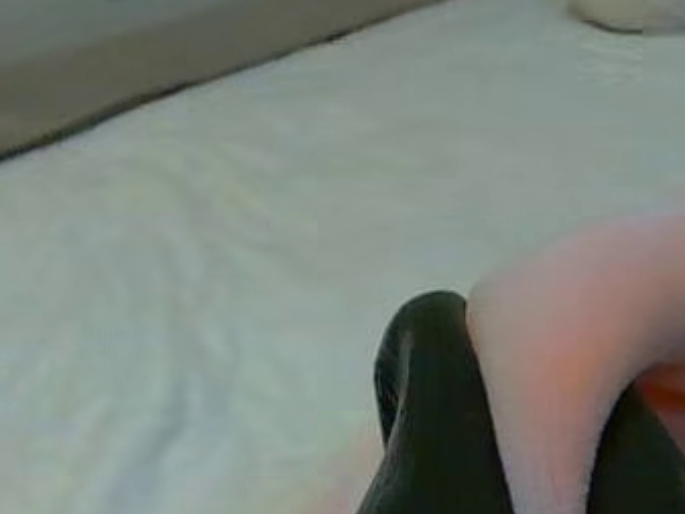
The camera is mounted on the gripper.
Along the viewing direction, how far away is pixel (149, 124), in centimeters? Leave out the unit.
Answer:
87.8
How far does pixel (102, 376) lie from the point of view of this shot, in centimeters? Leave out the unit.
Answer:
50.2
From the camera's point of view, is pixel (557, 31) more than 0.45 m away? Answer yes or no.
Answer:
yes
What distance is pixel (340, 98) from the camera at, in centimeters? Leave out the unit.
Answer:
88.2
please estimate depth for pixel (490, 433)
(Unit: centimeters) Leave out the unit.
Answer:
6.4
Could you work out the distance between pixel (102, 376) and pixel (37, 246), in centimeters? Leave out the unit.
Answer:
20.3
